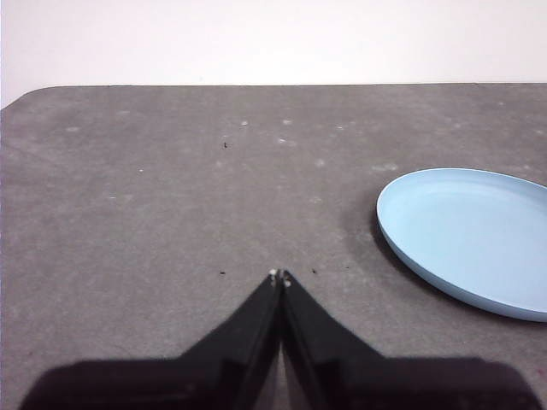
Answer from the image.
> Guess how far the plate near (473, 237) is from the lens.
Roughly 34.8 centimeters
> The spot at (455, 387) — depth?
Roughly 5.2 centimeters
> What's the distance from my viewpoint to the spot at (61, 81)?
Roughly 71.3 centimeters
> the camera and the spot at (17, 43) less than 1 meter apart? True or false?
True
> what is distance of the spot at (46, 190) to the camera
Roughly 40.3 centimeters
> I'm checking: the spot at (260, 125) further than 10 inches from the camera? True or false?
True
